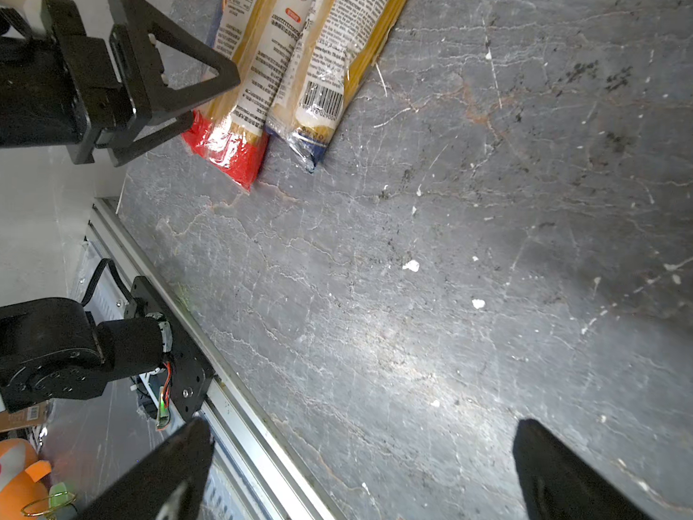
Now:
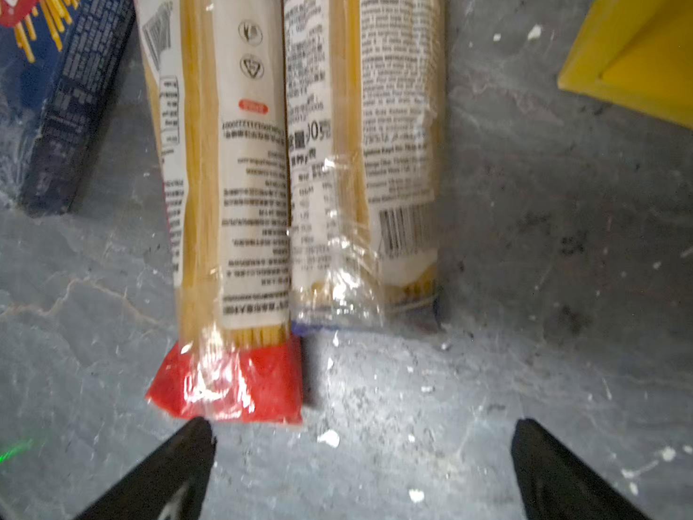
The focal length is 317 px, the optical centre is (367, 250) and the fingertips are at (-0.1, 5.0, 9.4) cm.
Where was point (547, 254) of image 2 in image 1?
[594, 93]
